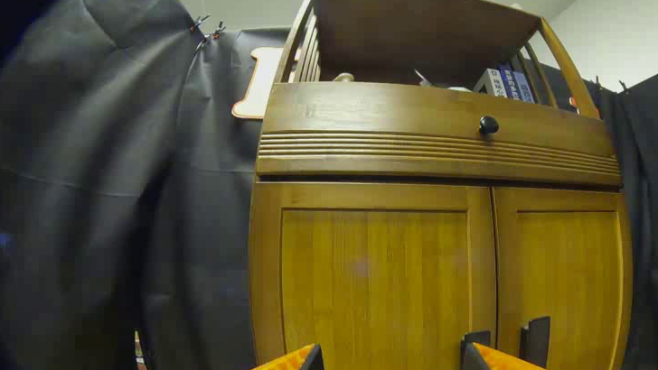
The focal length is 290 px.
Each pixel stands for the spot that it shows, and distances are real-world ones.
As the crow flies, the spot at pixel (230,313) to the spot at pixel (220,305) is 1.2 in.
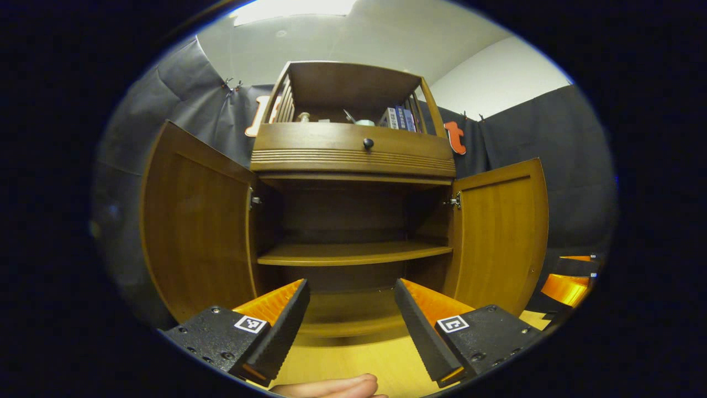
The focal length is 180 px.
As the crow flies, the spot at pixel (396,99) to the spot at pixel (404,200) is 20.6 in.
